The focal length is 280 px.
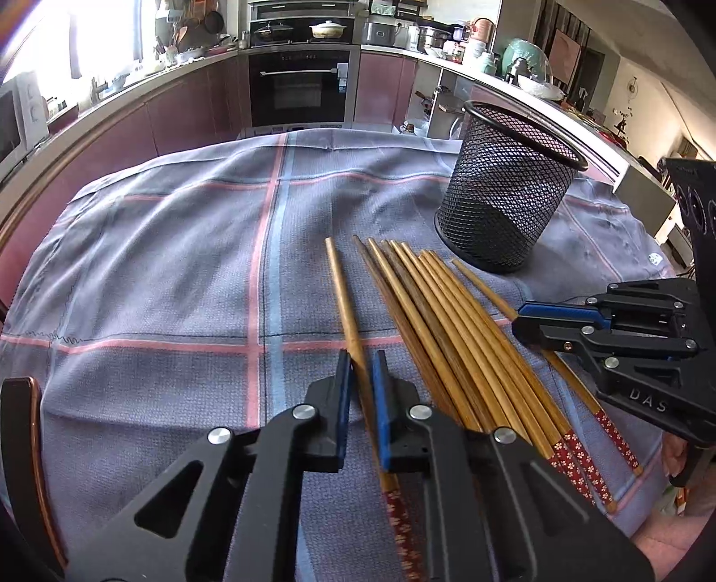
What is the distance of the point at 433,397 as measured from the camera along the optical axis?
0.400ft

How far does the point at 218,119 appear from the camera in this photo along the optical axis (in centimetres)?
130.7

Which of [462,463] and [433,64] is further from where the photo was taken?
[433,64]

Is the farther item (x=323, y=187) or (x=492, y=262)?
(x=323, y=187)

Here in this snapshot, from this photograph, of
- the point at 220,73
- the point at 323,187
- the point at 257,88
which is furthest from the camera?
the point at 257,88

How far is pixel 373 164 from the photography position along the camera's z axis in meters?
0.25

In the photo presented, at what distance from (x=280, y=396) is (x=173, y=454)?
62mm

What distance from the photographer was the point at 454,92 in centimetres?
120.7

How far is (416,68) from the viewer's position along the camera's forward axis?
1487 millimetres

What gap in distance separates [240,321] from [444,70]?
67.40 inches

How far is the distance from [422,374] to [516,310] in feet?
0.27

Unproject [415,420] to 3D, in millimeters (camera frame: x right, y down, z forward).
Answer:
(17, 39, 75)

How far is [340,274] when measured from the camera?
0.525ft

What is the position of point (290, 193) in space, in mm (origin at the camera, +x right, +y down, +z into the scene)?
(-57, -78, 208)

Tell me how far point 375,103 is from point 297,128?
679 mm

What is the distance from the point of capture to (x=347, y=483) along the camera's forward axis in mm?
95

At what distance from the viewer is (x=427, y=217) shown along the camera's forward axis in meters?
0.21

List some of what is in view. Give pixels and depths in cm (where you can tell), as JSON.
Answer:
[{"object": "black mesh holder", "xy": [505, 188]}, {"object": "checked blue-grey cloth", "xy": [156, 269], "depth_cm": 14.7}]
